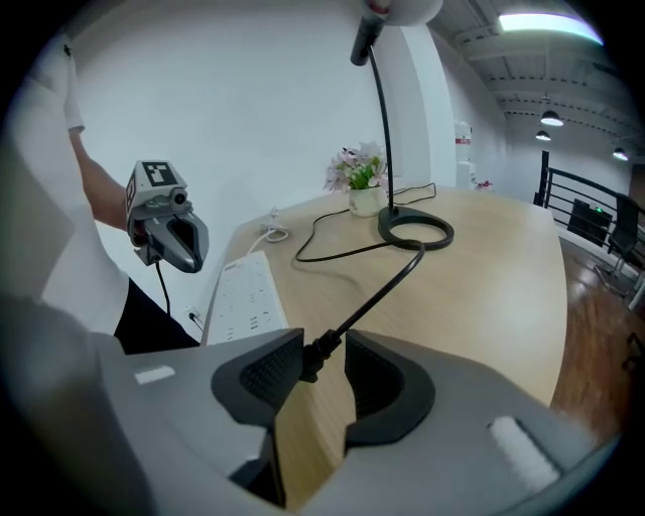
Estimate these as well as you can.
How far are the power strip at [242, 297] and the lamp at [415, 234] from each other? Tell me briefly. I get 32.1 cm.
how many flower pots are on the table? there's just one flower pot on the table.
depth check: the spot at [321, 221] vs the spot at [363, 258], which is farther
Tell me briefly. I think the spot at [321, 221].
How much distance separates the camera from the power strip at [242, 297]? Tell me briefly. 18.2 cm.
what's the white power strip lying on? a light wooden table
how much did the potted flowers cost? i can't tell what they cost from a photo.
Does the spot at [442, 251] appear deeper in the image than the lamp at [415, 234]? No.
